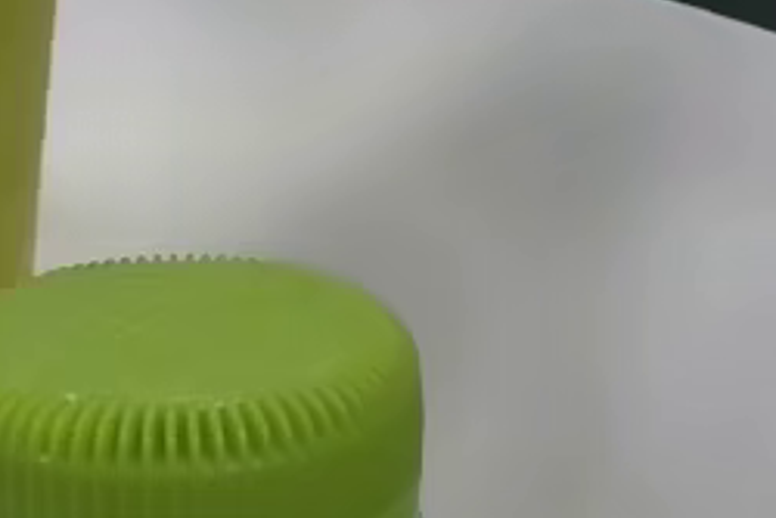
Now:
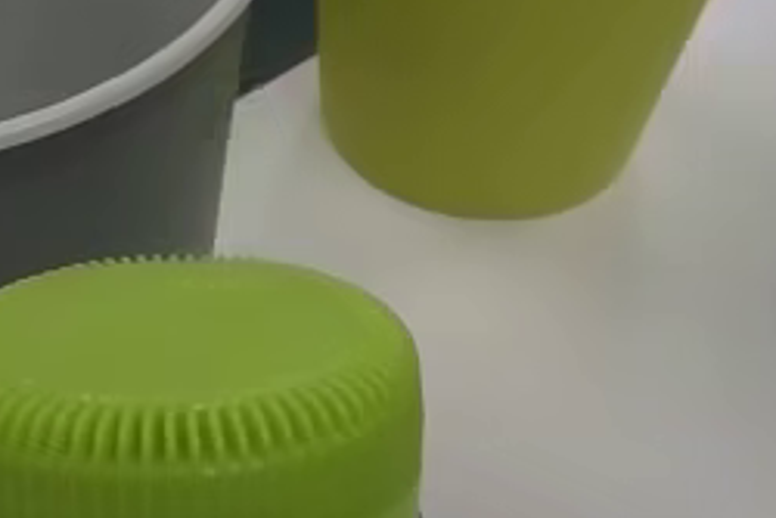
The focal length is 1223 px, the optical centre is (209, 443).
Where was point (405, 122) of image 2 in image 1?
out of view
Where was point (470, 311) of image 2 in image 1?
out of view
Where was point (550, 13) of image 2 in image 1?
out of view
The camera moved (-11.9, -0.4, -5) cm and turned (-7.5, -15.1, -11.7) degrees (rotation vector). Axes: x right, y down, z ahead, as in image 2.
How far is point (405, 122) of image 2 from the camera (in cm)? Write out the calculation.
In image 1: out of view, so can't triangulate
Depth ≈ 54.1 cm
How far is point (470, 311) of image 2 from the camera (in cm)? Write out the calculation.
In image 1: out of view, so can't triangulate
Depth ≈ 53.9 cm
